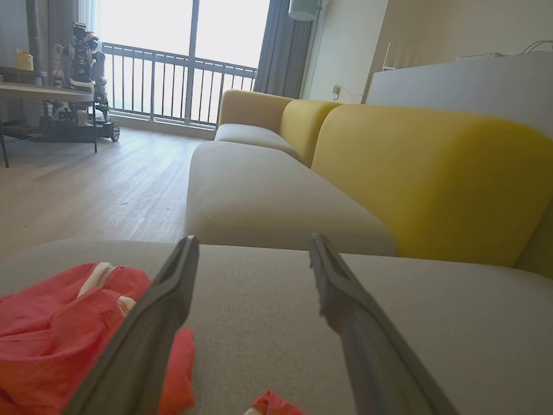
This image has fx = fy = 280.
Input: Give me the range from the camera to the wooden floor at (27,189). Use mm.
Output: 1349 mm
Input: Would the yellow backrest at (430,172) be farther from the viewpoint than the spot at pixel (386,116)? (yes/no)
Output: no
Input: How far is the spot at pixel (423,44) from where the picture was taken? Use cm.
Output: 184.5 cm
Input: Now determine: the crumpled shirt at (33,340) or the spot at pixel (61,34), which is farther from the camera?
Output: the spot at pixel (61,34)
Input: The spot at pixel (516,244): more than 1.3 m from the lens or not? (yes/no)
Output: no
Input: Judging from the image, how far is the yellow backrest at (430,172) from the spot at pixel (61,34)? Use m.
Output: 4.053 m
